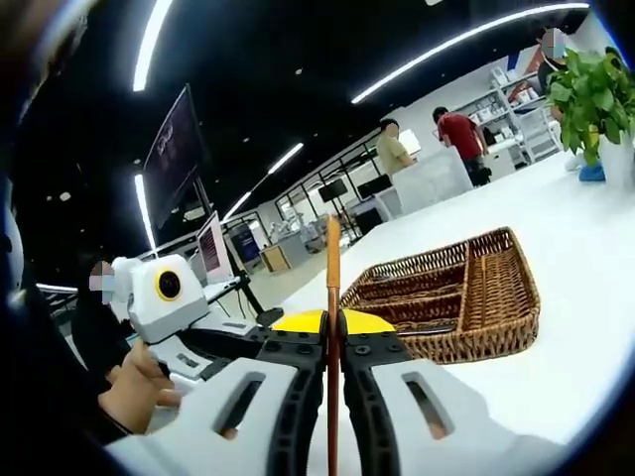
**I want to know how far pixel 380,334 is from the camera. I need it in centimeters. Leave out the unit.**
8.4

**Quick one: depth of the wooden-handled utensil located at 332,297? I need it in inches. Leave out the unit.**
4.7

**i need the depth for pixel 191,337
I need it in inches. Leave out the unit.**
5.2

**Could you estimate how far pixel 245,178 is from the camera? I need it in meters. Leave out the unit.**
4.952

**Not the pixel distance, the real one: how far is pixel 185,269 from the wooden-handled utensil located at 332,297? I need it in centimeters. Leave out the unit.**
13.5

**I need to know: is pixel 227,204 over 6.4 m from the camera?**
No

